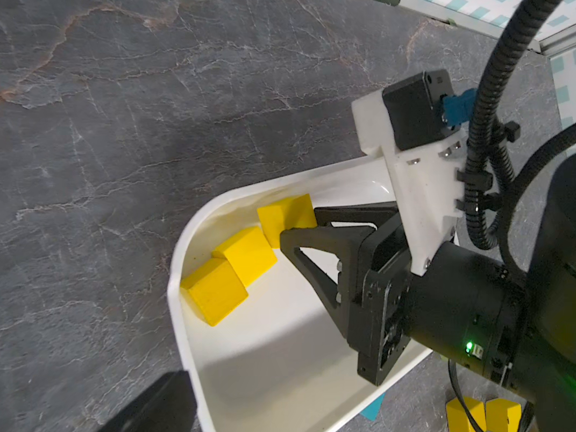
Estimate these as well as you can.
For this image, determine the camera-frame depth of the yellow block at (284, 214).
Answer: 24.8 centimetres
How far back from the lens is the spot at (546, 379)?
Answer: 8.5 centimetres
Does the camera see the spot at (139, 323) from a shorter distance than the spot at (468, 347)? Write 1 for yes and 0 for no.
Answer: 0
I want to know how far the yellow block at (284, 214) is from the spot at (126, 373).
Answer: 13.6 centimetres
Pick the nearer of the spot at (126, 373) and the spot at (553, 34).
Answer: the spot at (126, 373)
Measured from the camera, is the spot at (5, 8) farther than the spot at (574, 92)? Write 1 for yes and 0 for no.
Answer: 0
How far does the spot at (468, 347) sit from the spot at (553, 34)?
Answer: 71.3 centimetres
